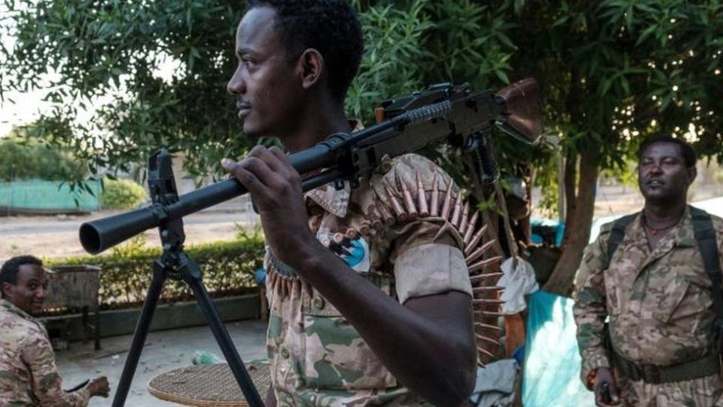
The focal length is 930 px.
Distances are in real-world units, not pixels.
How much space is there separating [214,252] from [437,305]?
969 cm

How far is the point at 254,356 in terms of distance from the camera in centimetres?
918

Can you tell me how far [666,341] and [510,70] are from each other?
2.06m

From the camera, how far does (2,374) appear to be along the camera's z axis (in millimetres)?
4406

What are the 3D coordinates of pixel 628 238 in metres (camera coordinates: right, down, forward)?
(1.17, 0.15, 4.08)

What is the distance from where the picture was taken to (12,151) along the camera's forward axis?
2073 centimetres

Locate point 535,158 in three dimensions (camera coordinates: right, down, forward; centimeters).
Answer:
(122, -31, 648)

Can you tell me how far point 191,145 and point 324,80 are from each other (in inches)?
146

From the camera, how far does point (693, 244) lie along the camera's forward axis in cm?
388

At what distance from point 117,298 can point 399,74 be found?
6980 millimetres

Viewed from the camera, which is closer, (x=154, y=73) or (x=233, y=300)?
(x=154, y=73)

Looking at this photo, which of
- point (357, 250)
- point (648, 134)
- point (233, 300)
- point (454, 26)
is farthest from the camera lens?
point (233, 300)

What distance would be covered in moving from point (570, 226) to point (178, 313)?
16.3 ft

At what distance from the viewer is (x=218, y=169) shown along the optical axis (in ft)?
17.1

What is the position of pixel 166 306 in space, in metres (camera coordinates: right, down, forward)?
(-2.21, 1.16, 10.52)

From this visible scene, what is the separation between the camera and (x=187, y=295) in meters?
10.7

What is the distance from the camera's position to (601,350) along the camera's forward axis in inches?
162

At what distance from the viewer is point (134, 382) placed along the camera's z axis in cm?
825

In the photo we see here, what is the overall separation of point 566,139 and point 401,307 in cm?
403

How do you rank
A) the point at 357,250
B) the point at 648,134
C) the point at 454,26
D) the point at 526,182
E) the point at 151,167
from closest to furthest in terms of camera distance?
the point at 151,167 < the point at 357,250 < the point at 454,26 < the point at 648,134 < the point at 526,182

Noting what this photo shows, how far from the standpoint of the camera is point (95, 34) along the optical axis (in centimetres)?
498

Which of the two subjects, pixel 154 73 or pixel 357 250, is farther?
pixel 154 73
